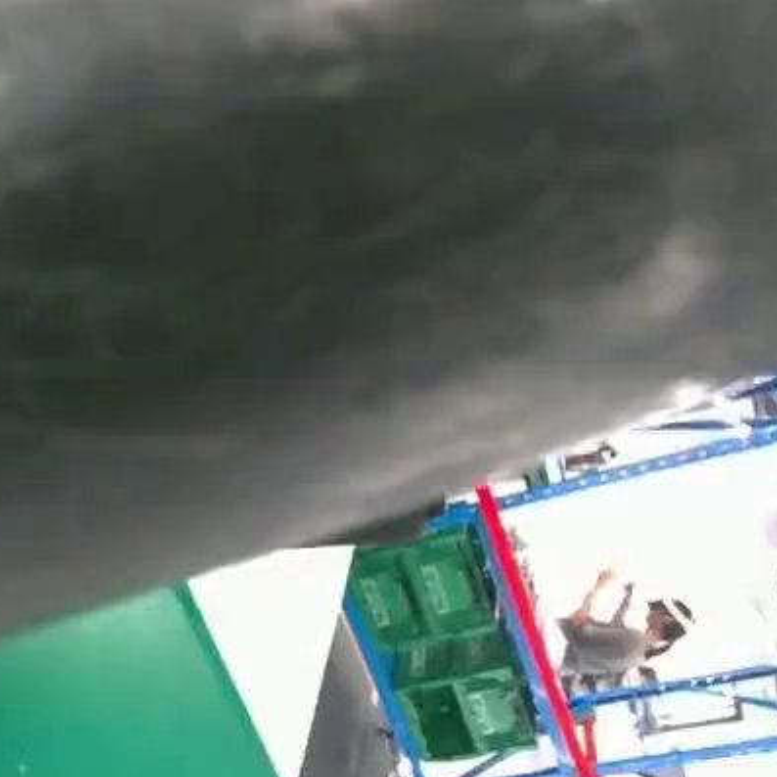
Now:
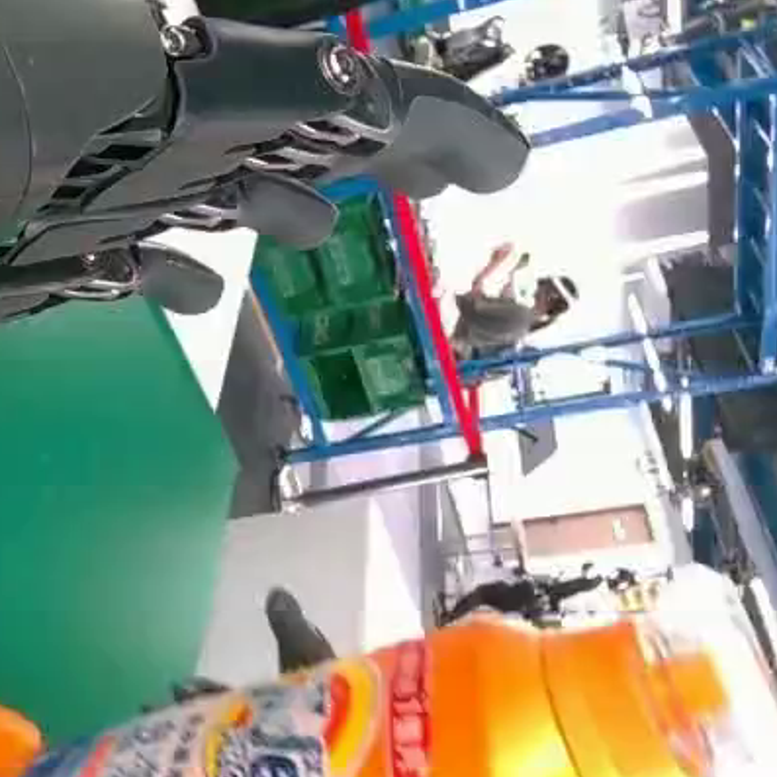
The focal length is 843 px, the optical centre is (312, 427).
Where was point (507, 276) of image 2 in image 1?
[618, 597]
